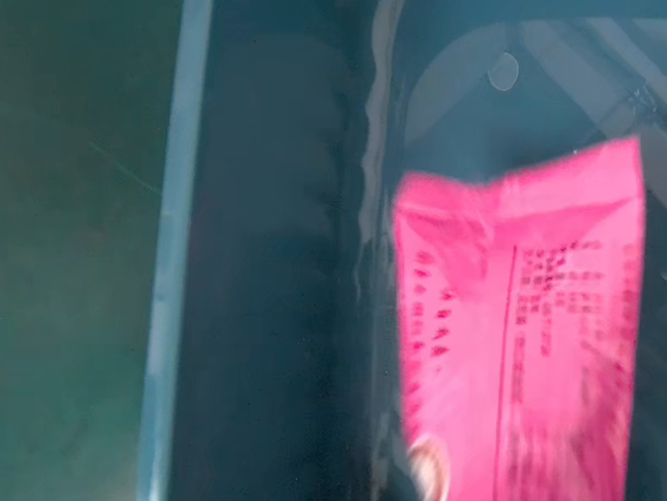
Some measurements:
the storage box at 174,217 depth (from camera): 113 millimeters
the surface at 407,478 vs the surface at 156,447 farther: The surface at 407,478
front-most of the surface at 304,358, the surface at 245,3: The surface at 245,3
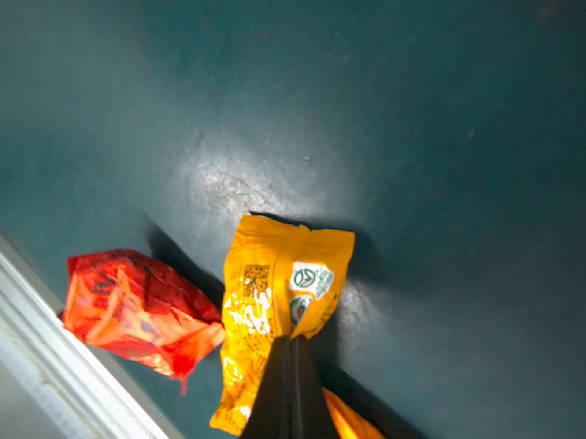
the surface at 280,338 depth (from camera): 89 millimeters
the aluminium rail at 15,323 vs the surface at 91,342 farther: The aluminium rail at 15,323
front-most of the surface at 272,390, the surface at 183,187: The surface at 272,390
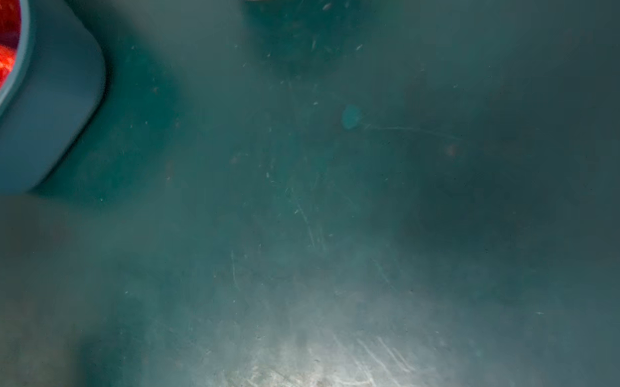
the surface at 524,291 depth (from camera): 182 millimeters
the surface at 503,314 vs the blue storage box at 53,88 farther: The blue storage box at 53,88
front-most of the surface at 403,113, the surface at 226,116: The surface at 403,113
